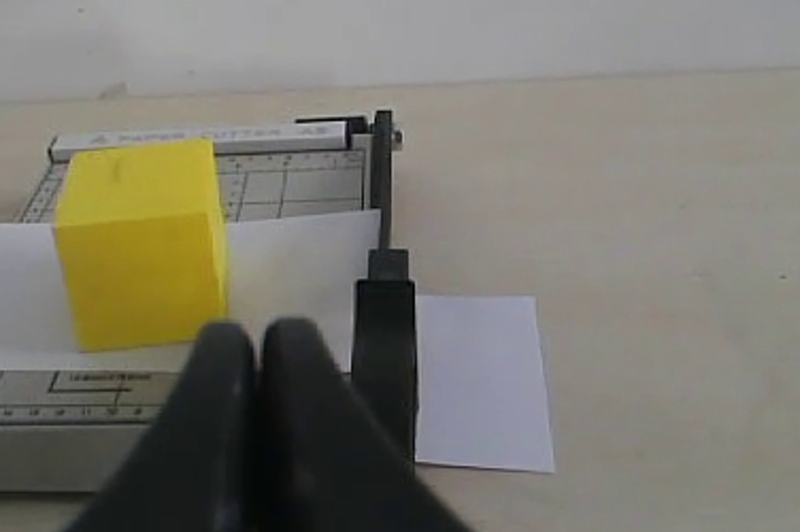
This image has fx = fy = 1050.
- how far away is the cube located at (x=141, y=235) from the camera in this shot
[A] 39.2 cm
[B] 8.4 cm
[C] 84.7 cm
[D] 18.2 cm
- [A]
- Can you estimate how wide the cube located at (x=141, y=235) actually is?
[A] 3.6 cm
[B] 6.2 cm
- [B]
